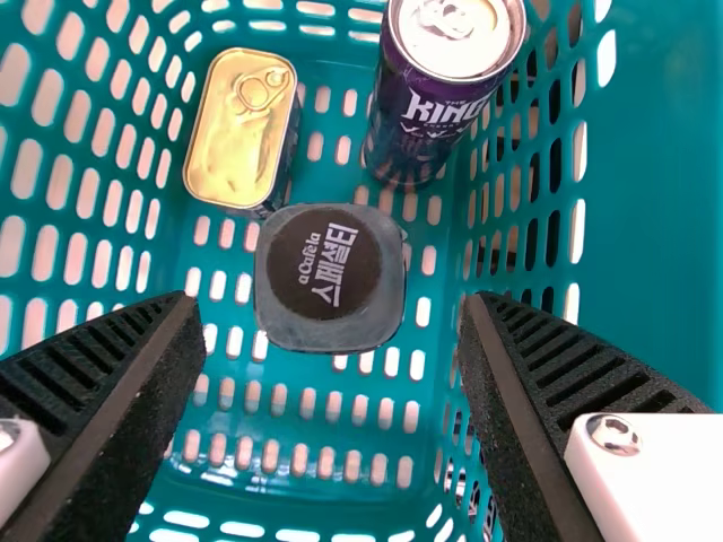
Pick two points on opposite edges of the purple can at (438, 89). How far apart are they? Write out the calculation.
Actual span ≈ 4.9 cm
Endpoints: (376, 80), (490, 97)
Span in the image = sqrt((490 - 376)^2 + (97 - 80)^2) = 115 px
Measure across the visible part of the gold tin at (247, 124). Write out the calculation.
Actual span ≈ 10.1 cm
Endpoints: (228, 206), (264, 51)
Span in the image = sqrt((264 - 228)^2 + (206 - 51)^2) = 159 px
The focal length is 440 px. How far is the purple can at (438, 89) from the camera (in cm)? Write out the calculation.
Depth = focal length * actual span / span in the image = 440 * 4.9 / 115 = 18.7 cm
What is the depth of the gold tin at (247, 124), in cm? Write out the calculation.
Depth = focal length * actual span / span in the image = 440 * 10.1 / 159 = 27.9 cm
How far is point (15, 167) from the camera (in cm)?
18.1
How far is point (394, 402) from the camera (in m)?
0.304
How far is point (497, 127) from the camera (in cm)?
25.9
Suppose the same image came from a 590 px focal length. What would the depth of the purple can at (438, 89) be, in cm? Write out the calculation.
Depth = focal length * actual span / span in the image = 590 * 4.9 / 115 = 25.1 cm
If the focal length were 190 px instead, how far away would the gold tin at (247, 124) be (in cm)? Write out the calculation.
Depth = focal length * actual span / span in the image = 190 * 10.1 / 159 = 12.1 cm
